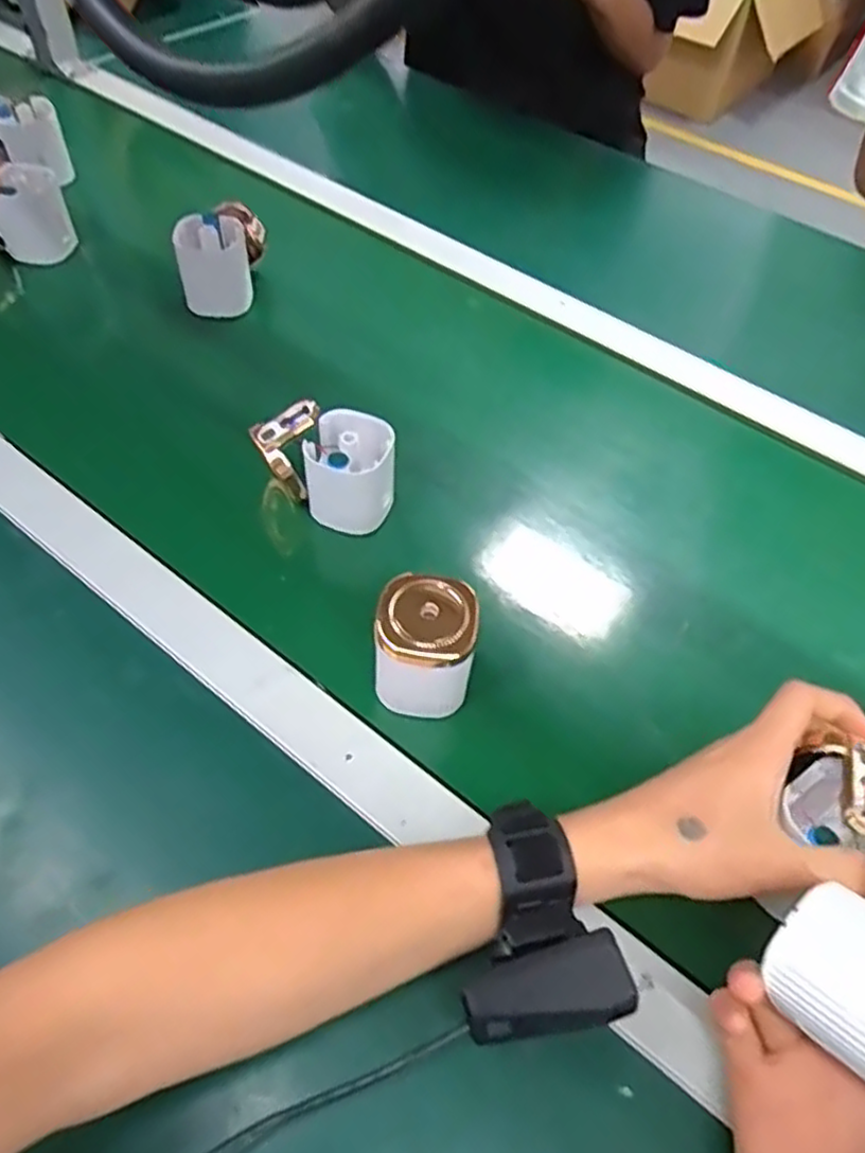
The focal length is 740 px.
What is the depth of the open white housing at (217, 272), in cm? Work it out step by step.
Edge pixels: (201, 214), (218, 319)
True span ~ 9.2 cm
Span in pixels = sqrt((218 - 201)**2 + (319 - 214)**2) = 106 px
Distance from the camera = focal length * true span / span in pixels = 740 * 9.2 / 106 = 64.2 cm
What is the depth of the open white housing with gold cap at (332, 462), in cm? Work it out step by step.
Edge pixels: (249, 434), (395, 434)
True span ~ 10.1 cm
Span in pixels = 395 - 249 = 146 px
Distance from the camera = focal length * true span / span in pixels = 740 * 10.1 / 146 = 51.2 cm
